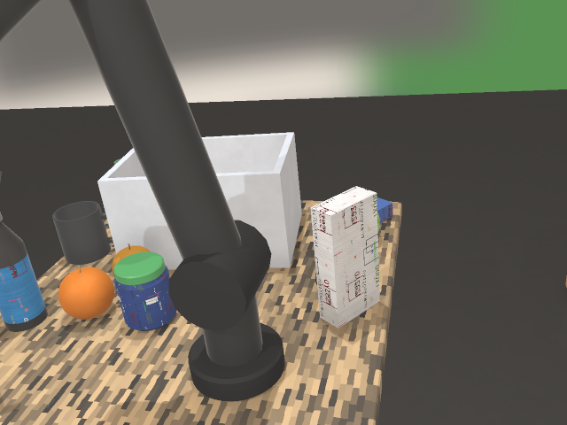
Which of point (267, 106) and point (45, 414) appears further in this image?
point (267, 106)

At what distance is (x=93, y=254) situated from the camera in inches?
40.11

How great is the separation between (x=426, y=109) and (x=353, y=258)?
4339 millimetres

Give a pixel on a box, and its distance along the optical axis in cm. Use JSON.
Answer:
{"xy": [346, 254], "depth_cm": 74.7}

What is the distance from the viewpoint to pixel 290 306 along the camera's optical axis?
83.9 cm

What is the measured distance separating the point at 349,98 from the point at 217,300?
497.0 cm

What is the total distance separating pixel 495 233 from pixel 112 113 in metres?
4.229

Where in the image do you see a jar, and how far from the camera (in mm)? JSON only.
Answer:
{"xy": [143, 290], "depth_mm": 785}

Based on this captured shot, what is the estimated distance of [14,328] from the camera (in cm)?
84.8

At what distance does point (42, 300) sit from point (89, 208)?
238mm

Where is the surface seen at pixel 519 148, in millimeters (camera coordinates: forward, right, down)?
(3824, 1603, -436)

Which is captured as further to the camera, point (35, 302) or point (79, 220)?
point (79, 220)

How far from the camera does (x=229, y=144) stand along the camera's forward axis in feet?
3.470

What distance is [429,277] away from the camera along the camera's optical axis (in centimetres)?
253.3

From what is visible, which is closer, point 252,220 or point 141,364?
point 141,364

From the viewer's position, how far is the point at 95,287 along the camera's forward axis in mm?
829

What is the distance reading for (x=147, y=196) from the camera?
91.3 cm

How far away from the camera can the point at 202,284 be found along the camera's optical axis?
615mm

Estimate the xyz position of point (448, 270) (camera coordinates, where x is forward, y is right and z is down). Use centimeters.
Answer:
(256.9, 75.4, 26.5)
